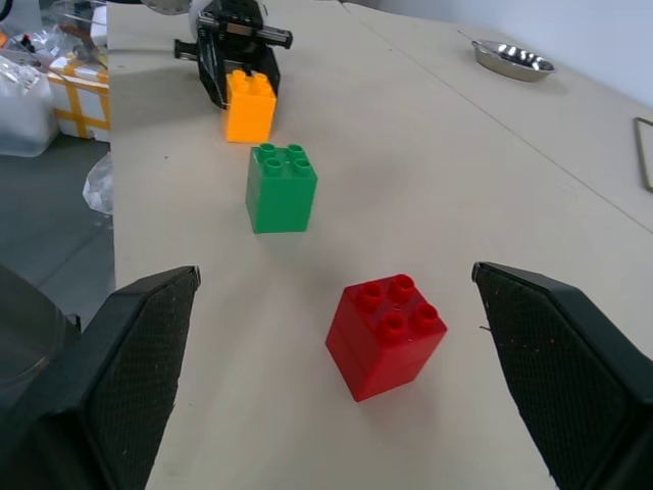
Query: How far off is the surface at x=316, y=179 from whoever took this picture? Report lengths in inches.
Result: ~8.6 inches
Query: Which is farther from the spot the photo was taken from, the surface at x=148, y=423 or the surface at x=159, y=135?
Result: the surface at x=159, y=135
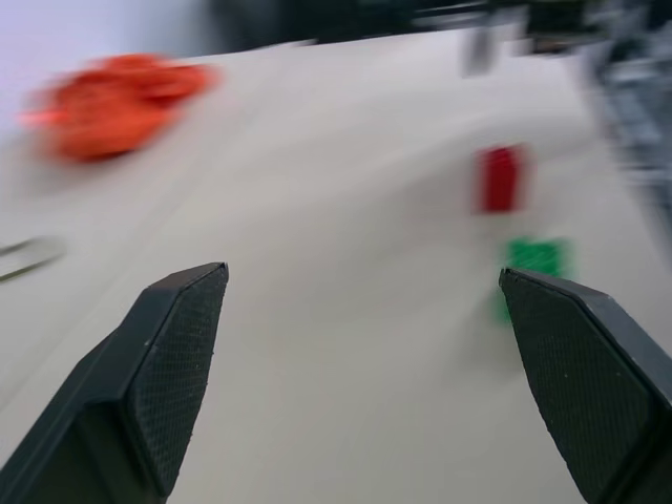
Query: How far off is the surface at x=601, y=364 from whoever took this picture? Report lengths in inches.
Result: ~2.6 inches
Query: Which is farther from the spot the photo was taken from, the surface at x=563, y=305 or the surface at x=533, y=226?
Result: the surface at x=533, y=226
